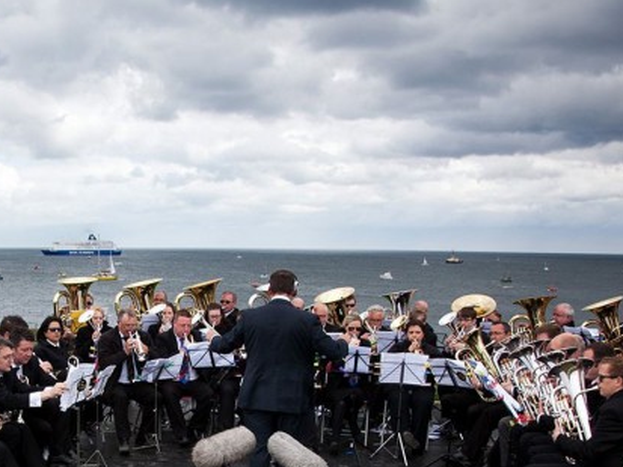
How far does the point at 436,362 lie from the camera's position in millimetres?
8769

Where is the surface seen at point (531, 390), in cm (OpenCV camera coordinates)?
(225, 163, 733)

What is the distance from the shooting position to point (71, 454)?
862 centimetres

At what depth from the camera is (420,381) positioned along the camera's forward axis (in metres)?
8.75

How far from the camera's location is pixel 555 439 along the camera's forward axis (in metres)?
6.32

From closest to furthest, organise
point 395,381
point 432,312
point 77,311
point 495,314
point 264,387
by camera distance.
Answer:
point 264,387 → point 395,381 → point 495,314 → point 77,311 → point 432,312

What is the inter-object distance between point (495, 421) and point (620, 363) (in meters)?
2.67

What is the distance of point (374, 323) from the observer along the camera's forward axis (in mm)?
10722

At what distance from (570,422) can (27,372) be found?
239 inches

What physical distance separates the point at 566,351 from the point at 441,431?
3595 mm

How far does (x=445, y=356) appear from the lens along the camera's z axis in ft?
33.8

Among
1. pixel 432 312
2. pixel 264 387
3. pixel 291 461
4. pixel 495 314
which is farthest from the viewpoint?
pixel 432 312

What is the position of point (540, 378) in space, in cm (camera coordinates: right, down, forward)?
(229, 147, 718)

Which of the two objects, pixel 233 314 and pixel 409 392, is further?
pixel 233 314

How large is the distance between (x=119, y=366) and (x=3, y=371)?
230 cm

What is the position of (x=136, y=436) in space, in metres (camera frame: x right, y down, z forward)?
(-2.46, 2.86, 9.50)

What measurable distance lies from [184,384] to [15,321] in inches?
97.7

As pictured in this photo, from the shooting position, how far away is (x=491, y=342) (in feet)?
29.9

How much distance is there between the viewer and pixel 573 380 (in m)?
6.65

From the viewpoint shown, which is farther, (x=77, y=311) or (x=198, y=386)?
(x=77, y=311)

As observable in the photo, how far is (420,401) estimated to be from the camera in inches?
362

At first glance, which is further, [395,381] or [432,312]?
[432,312]

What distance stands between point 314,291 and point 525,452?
2782 inches
